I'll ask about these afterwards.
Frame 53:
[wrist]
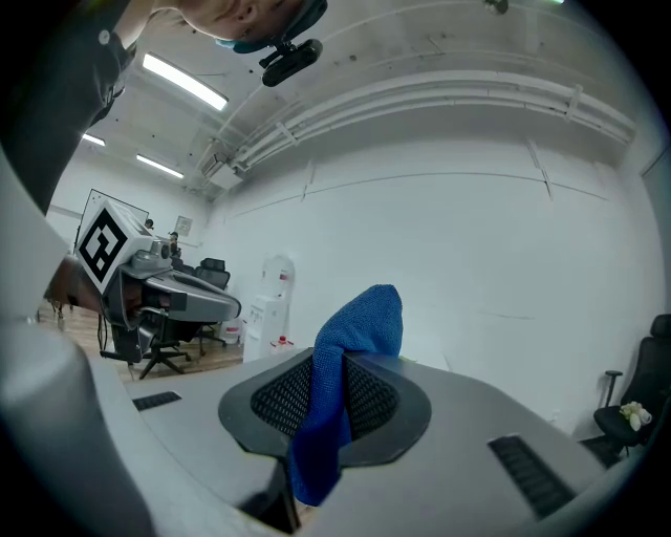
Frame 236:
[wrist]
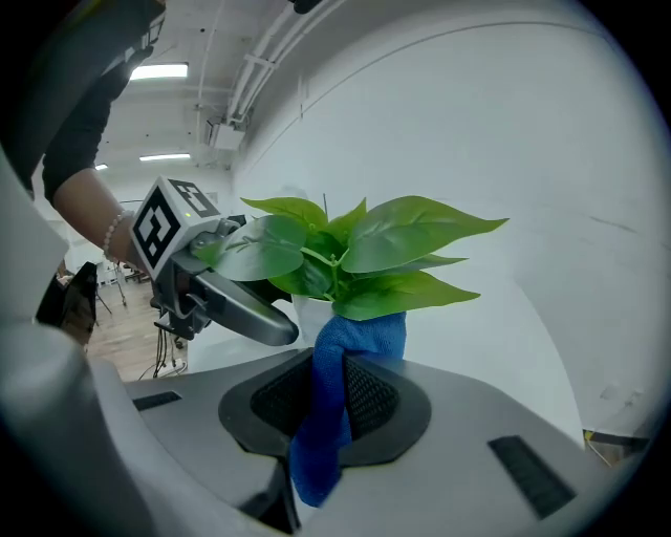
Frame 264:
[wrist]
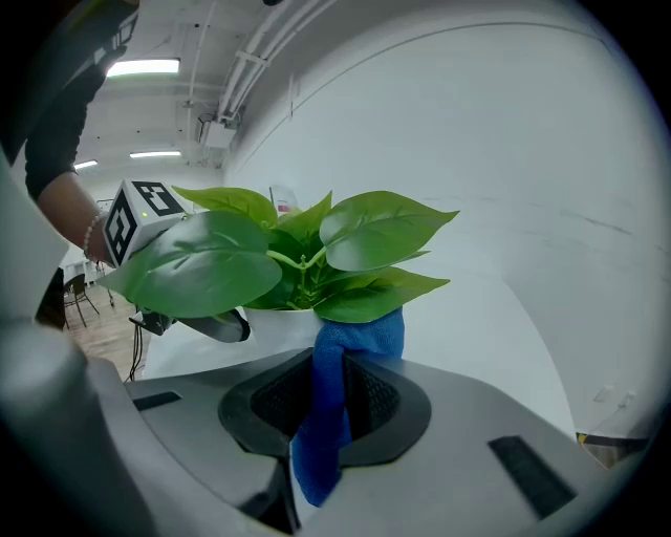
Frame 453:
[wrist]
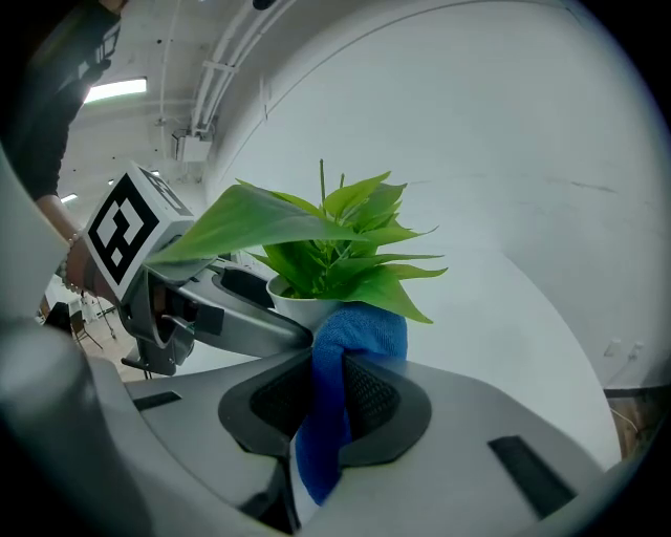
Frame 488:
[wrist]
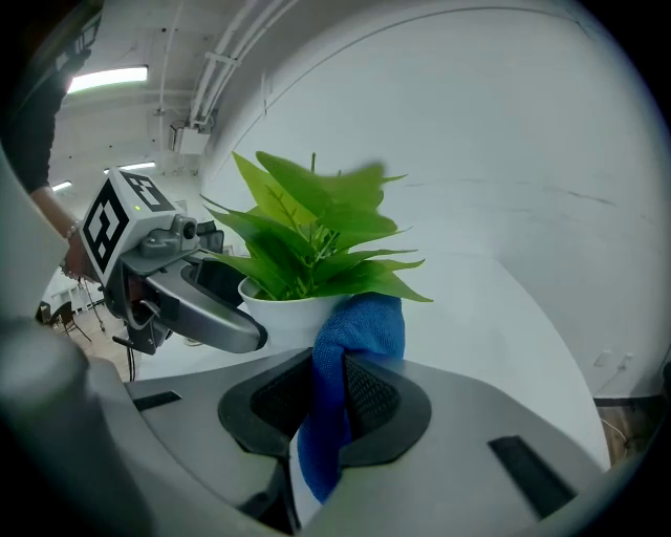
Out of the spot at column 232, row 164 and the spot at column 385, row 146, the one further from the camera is the spot at column 232, row 164.
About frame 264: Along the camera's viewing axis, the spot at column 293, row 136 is 1.23 meters out.
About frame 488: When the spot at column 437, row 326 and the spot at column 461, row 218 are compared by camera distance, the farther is the spot at column 437, row 326.
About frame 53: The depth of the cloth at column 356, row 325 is 0.10 meters.
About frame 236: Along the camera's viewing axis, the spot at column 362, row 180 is 0.92 meters out.
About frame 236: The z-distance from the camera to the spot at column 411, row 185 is 0.71 meters.
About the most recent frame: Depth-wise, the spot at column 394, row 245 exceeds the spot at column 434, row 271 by 0.13 meters.
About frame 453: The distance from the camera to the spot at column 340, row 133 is 0.77 meters.
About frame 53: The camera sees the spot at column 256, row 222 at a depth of 2.35 meters.
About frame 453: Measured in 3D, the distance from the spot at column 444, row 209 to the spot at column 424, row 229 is 0.12 meters.
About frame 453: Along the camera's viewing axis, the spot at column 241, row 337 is 0.09 meters out.
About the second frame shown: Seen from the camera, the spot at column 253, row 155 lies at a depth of 2.40 meters.
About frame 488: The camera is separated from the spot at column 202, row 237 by 1.73 meters.
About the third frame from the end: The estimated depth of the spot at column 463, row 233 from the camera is 0.54 meters.
